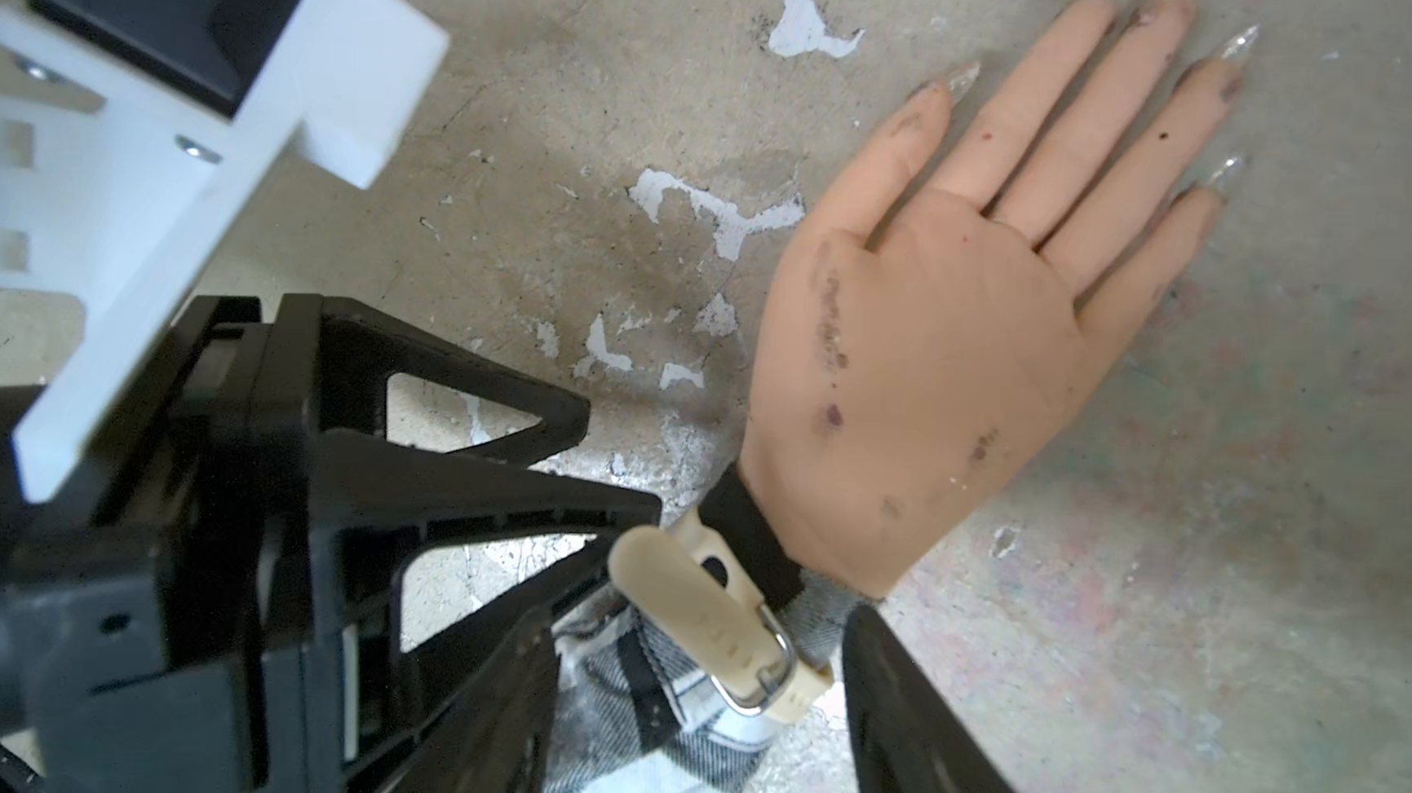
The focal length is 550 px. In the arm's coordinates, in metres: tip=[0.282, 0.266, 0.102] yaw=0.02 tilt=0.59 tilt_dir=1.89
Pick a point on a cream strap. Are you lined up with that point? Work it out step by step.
Cream strap: at (776, 689)
Spot straight below the gripper: (728, 563)
Error right in the picture ≈ 0.012 m
Error up in the picture ≈ -0.022 m
Picture right, in the arm's axes = (cos(yaw), sin(yaw)) = (cos(0.02), sin(0.02)) = (1.000, 0.020)
Picture up, in the arm's axes = (-sin(yaw), cos(yaw)) = (-0.020, 1.000)
Move = error right × picture right + error up × picture up = 0.012 × (1.000, 0.020) + (-0.022) × (-0.020, 1.000) = (0.012, -0.022) m
Target = tip + move = (0.282, 0.266) + (0.012, -0.022) = (0.294, 0.244) m
Distance to move = √(0.012² + (-0.022)²) = 0.025 m
Lined up (within 0.02 m)? 0.025 ≥ 0.02, so no
